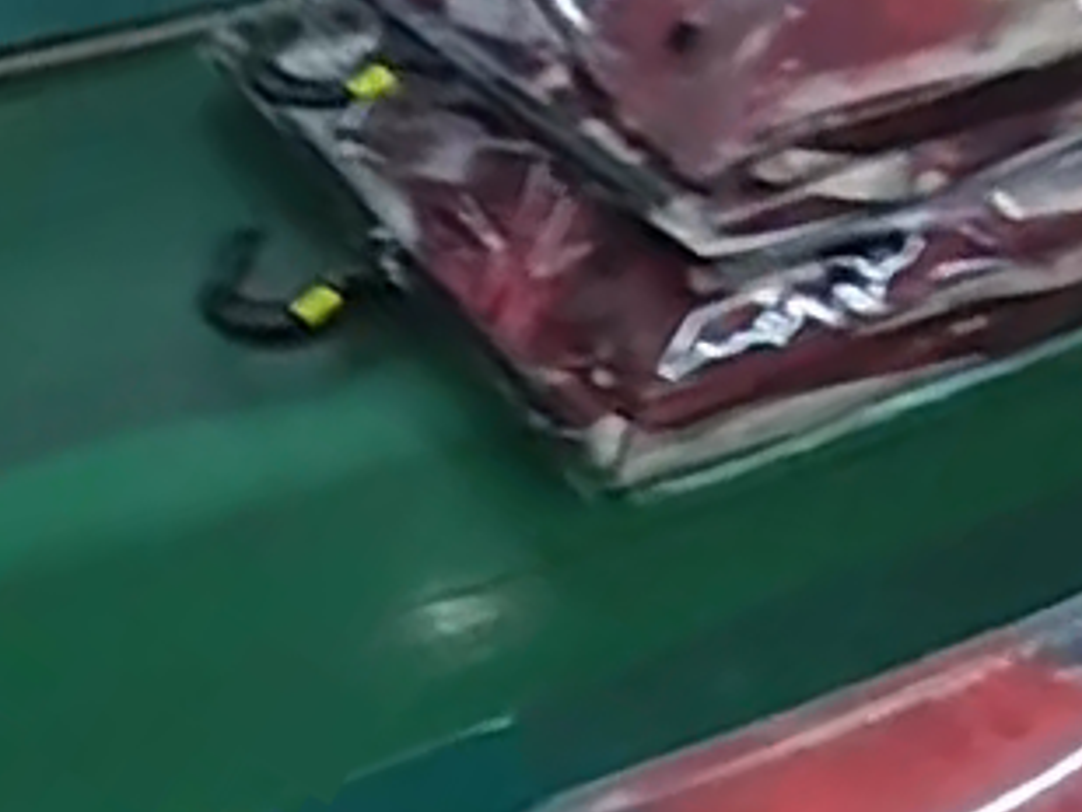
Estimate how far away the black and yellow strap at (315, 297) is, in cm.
75.1
